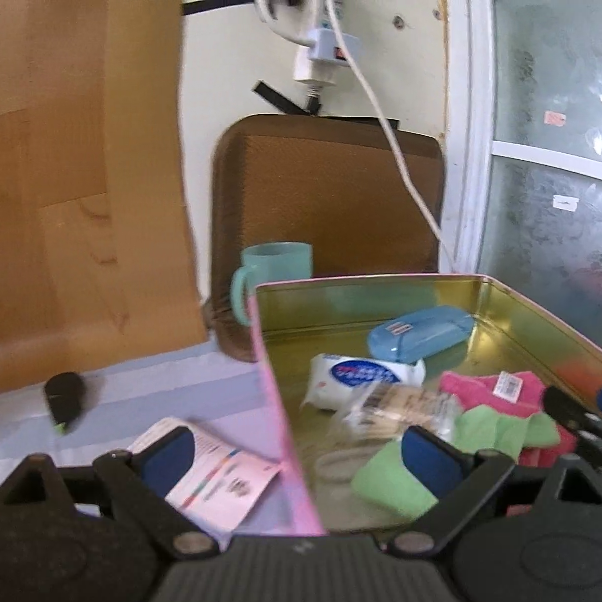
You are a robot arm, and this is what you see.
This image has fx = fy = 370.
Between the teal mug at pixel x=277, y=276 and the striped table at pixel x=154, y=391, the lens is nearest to the striped table.
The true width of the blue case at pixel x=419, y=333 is 2.0 inches.
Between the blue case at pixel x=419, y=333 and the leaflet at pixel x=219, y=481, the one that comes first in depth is the leaflet.
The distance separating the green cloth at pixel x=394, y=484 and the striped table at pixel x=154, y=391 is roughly 9.7 inches.
